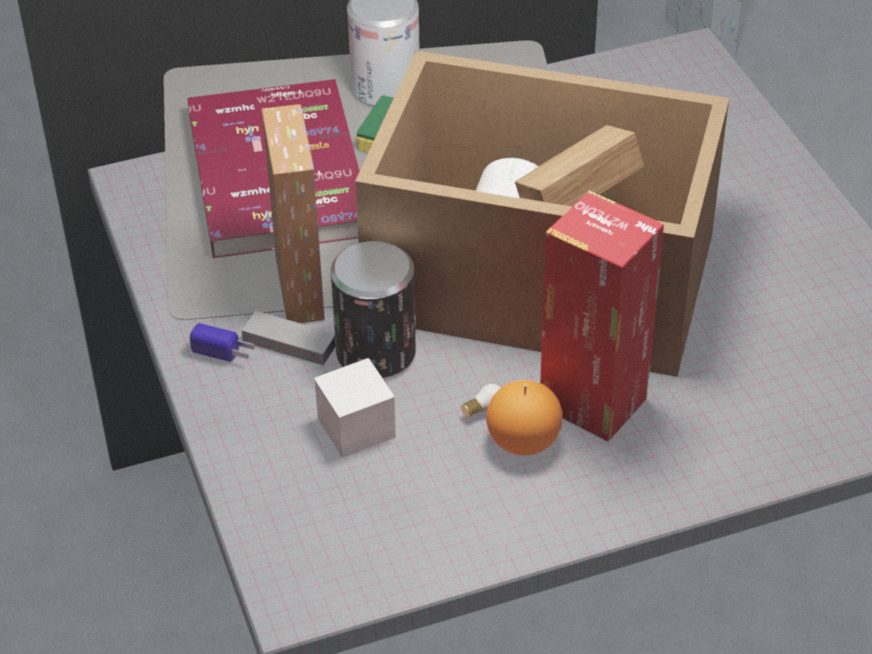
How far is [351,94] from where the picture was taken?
2.00 m

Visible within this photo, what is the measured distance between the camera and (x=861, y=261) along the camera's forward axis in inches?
70.97

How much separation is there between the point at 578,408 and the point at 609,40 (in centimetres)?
191.2

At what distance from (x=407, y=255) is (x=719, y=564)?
106.7cm

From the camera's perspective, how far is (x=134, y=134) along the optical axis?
2.30 metres

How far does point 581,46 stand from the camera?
96.85 inches

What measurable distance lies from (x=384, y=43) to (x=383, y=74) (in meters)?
0.04

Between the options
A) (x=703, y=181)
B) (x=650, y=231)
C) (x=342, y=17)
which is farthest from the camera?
(x=342, y=17)

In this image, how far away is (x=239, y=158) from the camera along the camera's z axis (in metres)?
1.89

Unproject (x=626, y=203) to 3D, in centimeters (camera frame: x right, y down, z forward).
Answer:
(18.6, -12.0, 181.2)

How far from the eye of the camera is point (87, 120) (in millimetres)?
2265

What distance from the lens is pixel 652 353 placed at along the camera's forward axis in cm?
167.9

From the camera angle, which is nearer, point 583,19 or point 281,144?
point 281,144

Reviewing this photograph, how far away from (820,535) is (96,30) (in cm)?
120.5

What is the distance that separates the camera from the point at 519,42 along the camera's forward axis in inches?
81.31

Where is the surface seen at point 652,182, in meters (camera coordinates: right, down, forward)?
(0.208, -0.139, 1.786)

